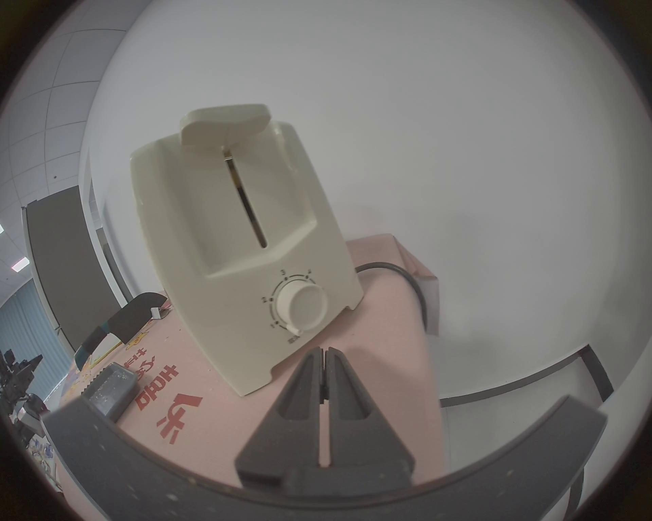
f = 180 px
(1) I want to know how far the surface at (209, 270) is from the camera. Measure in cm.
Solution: 7.9
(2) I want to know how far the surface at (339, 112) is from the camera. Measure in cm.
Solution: 25.3
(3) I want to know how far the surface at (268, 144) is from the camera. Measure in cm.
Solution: 9.9
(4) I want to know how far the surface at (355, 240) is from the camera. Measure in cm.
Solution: 34.9
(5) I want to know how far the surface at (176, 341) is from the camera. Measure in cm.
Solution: 16.9
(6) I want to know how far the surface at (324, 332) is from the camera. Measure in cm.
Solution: 12.7
